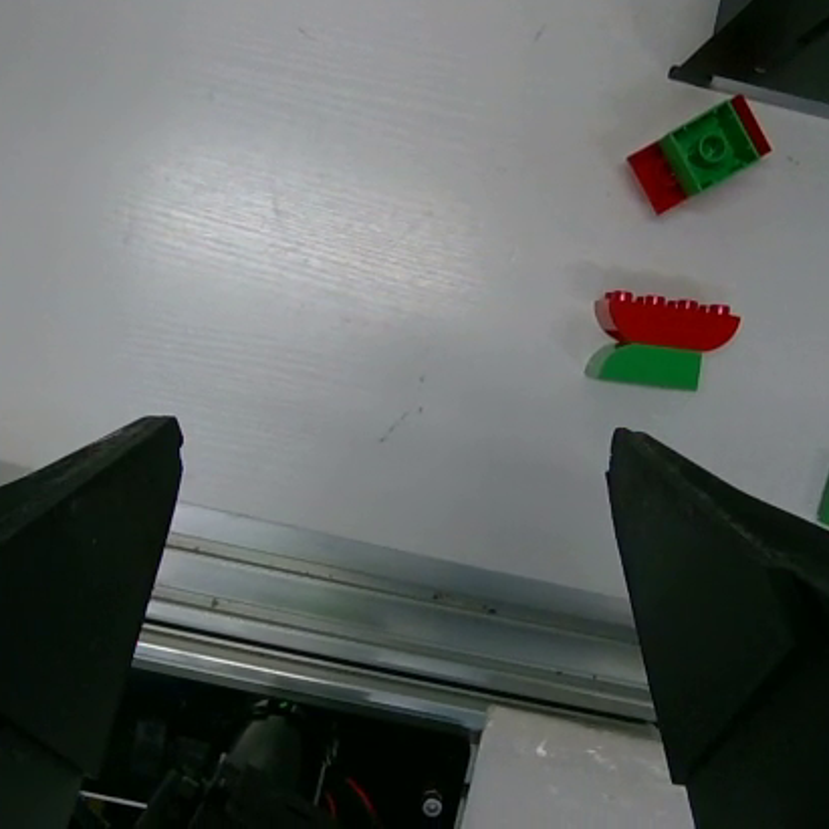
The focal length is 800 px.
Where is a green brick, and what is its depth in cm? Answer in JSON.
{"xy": [706, 152], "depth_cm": 37.3}
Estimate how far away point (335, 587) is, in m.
0.415
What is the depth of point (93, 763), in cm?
11.5
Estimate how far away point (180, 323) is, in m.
0.401
